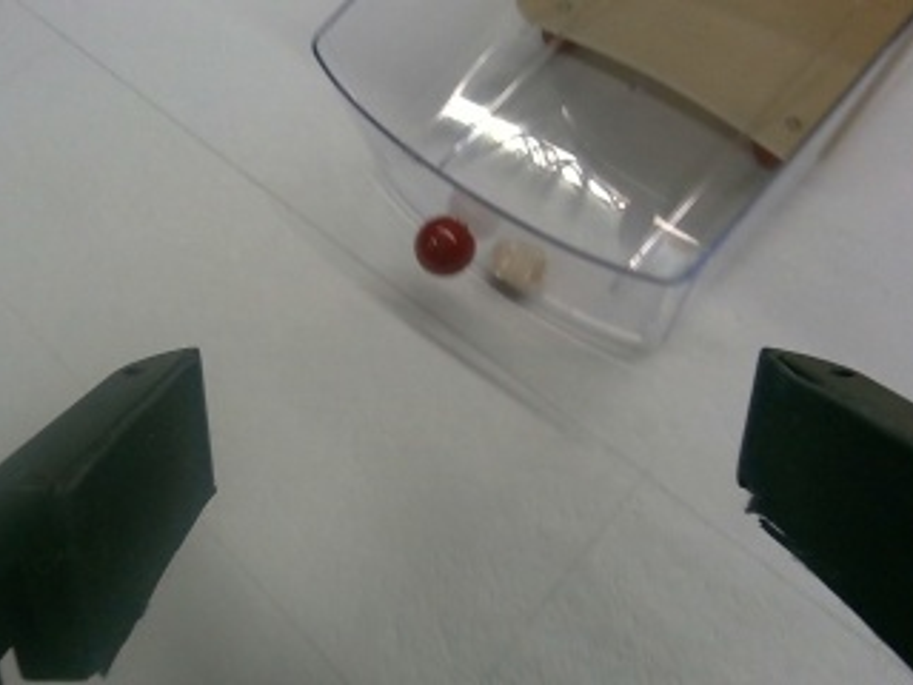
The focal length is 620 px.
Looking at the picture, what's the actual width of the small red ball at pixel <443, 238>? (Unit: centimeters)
1.7 centimeters
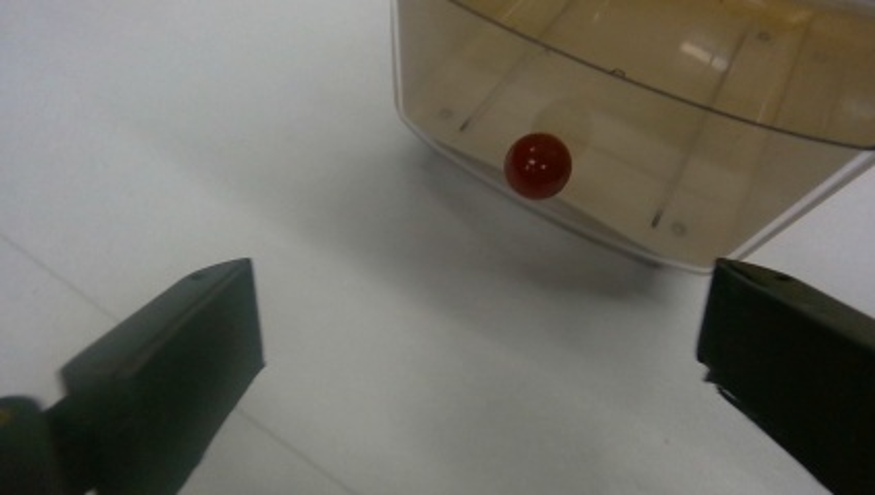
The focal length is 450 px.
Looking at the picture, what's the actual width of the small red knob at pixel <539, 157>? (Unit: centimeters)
1.7 centimeters
